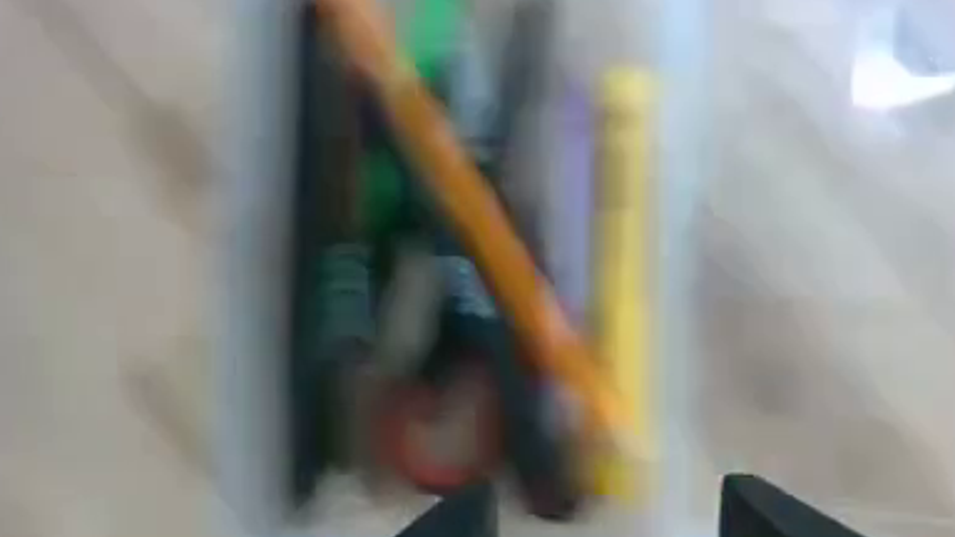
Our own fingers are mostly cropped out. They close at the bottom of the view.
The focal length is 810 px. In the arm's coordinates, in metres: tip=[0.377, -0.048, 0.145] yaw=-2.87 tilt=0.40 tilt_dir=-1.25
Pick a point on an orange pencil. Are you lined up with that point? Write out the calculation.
Orange pencil: pixel (346, 1)
Going straight down, the gripper lands at: (595, 461)
Gap right in the picture ≈ -0.081 m
Gap up in the picture ≈ 0.152 m
Picture right, in the arm's axes = (cos(yaw), sin(yaw)) = (cos(-2.87), sin(-2.87)) = (-0.963, -0.268)
Picture up, in the arm's axes = (-sin(yaw), cos(yaw)) = (0.268, -0.963)
Move = gap right × picture right + gap up × picture up = -0.081 × (-0.963, -0.268) + 0.152 × (0.268, -0.963) = (0.119, -0.125) m
Target = tip + move = (0.377, -0.048) + (0.119, -0.125) = (0.496, -0.173) m
Length of the move = √(0.119² + (-0.125)²) = 0.173 m
Lined up (within 0.02 m)? 0.173 ≥ 0.02, so no
